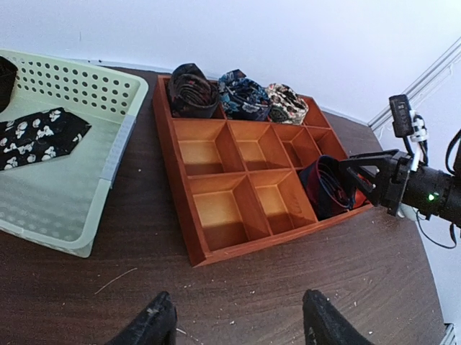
**sideways offset the green basket at <87, 86> vs gripper
Answer in inches. No need to be exact.**
left: 8 inches

**How much do I need to move up or down, in my own frame, to center the gripper on the green basket at <87, 86> (inches)? No need to be exact.**
up: 3 inches

**How much farther forward along the approach axis is the green basket at <87, 86> than the fingertips (inches)? No need to be exact.**
9 inches

